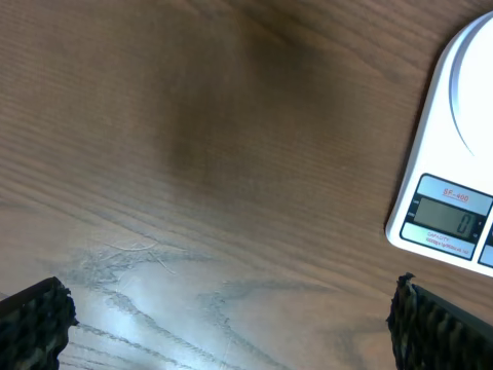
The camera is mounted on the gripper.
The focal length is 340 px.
fingertips to the scale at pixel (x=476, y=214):
25.8 centimeters
